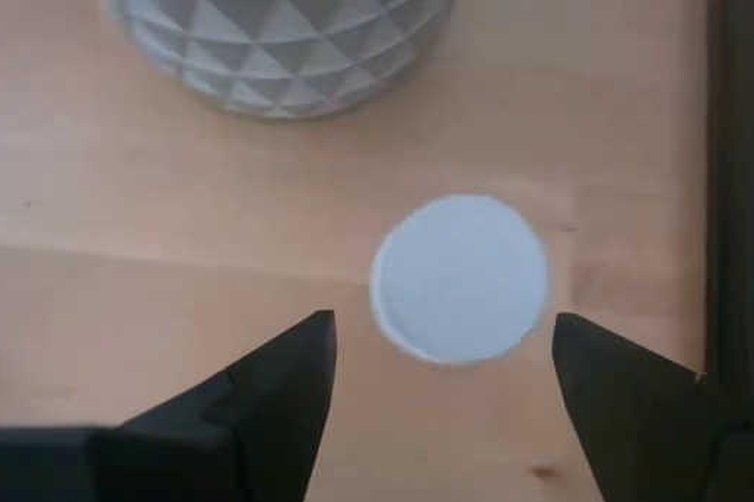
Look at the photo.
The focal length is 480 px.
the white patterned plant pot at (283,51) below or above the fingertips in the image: Above
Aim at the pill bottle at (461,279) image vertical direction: Up
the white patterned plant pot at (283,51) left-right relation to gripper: Left
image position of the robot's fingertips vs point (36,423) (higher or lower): Higher
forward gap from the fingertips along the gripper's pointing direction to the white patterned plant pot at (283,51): 4.4 cm
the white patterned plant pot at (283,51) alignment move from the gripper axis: Left by 4.3 cm / up by 6.4 cm
